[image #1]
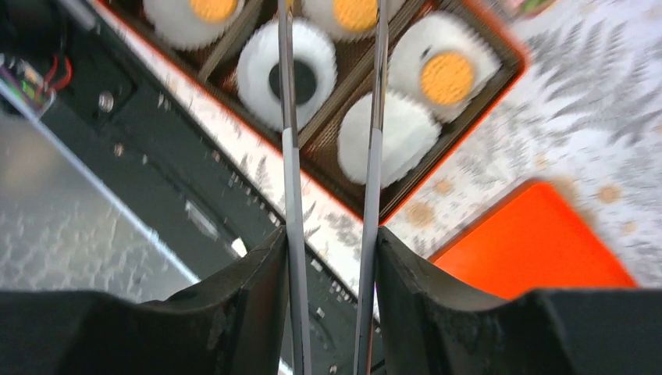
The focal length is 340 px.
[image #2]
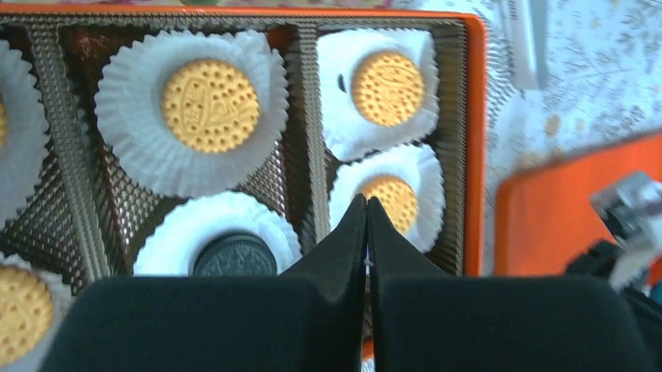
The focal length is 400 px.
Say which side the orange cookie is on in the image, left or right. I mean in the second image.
Left

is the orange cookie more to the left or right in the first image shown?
Right

